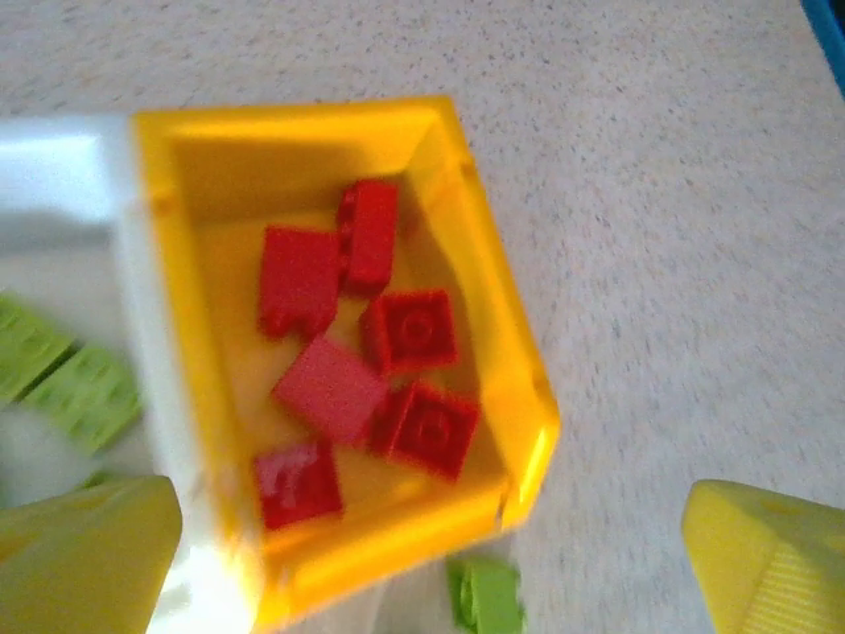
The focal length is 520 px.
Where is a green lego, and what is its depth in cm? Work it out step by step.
Location: (89, 396)
Edges: (60, 367), (119, 431)
Size in the image = sqrt((119 - 60)^2 + (431 - 367)^2) = 87 px
Real size ≈ 3.3 cm
Depth = focal length * real size / size in the image = 520 * 3.3 / 87 = 19.7 cm
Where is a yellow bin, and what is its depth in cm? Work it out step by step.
Location: (230, 172)
Edges: (296, 106), (413, 565)
Size in the image = sqrt((413 - 296)^2 + (565 - 106)^2) = 474 px
Real size ≈ 18.2 cm
Depth = focal length * real size / size in the image = 520 * 18.2 / 474 = 20.0 cm
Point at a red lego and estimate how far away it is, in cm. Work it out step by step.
Location: (367, 205)
Edges: (367, 180), (367, 296)
Size in the image = 296 - 180 = 116 px
Real size ≈ 5.3 cm
Depth = focal length * real size / size in the image = 520 * 5.3 / 116 = 23.8 cm
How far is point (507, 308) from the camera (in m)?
0.195
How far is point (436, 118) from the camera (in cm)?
20.7
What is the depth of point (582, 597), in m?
0.258
